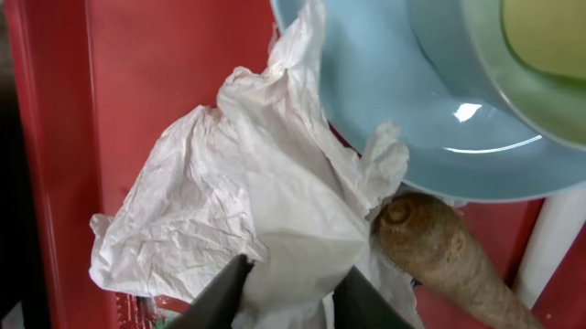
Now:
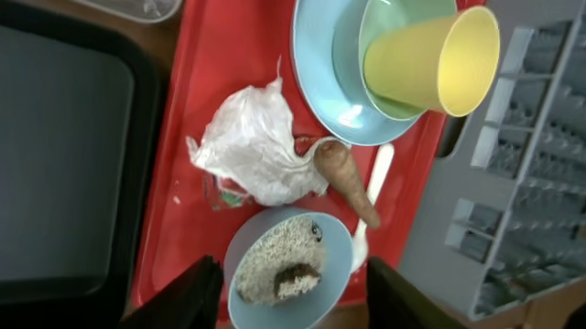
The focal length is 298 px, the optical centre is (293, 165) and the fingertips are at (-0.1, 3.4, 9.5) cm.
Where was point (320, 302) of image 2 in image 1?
out of view
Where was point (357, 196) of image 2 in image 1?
[485, 309]
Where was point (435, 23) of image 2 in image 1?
out of view
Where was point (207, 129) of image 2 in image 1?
[123, 205]
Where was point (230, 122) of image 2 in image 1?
[157, 190]
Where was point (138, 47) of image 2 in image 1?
out of view
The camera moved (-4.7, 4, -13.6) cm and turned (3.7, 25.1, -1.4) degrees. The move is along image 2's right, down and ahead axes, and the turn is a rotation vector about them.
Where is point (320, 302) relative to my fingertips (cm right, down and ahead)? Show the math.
Match in image 1: out of view, so can't triangulate
Estimated depth ≈ 27.4 cm
Right of the camera = (x − centre x) × depth / focal length = (320 − 293) × 27.4 / 298 = 2.5 cm
Down from the camera = (y − centre y) × depth / focal length = (302 − 165) × 27.4 / 298 = 12.6 cm
From the fingertips = (right, down, depth) − fingertips = (2.5, 12.6, 27.4) − (-0.1, 3.4, 9.5) = (2.6, 9.2, 17.9) cm
Between the fingers? no
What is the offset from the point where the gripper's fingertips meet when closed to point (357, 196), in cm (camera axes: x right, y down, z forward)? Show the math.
Match in image 1: (485, 309)
Lens distortion: small
Without the rotation = (485, 309) rotated by (-3.7, -25.1, 1.4) degrees = (333, 312)
Parallax in y = 312 − 196 = 116 px
Pixels from centre = 312 − 165 = 147 px
Depth = (focal length × move down − pixels from centre × move ahead) / parallax = (298 × 4 − 147 × (-13.6)) / 116 = (1192 − (-1999.2)) / 116 = 3191.2 / 116 = 27.5 cm
Right of the camera = (x − centre x) × depth / focal length = (357 − 293) × 27.5 / 298 = 5.9 cm
Down from the camera = (y − centre y) × depth / focal length = (196 − 165) × 27.5 / 298 = 2.9 cm
From the fingertips = (right, down, depth) − fingertips = (5.9, 2.9, 27.5) − (-0.1, 3.4, 9.5) = (6.0, -0.5, 18.0) cm
Between the fingers? no
